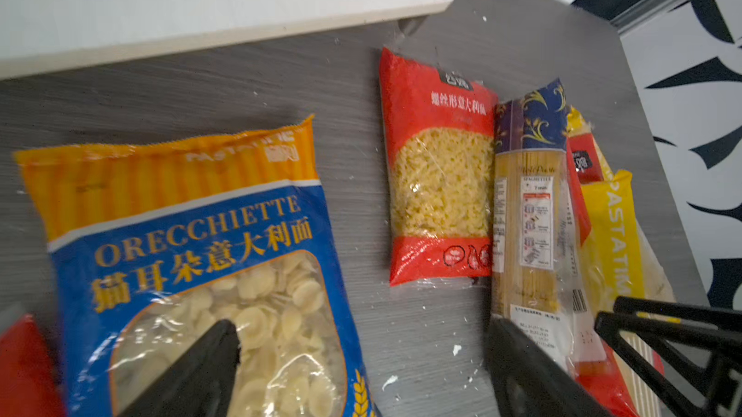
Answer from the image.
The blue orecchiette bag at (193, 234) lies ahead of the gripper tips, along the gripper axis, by 0.087 metres.
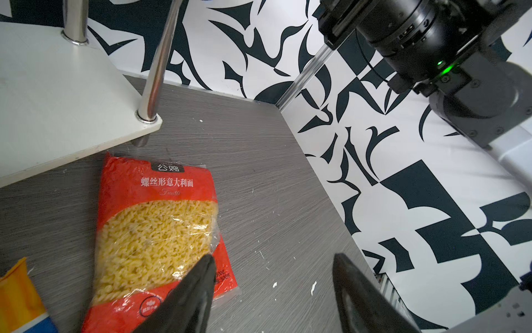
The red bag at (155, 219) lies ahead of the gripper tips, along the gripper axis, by 0.136 metres.
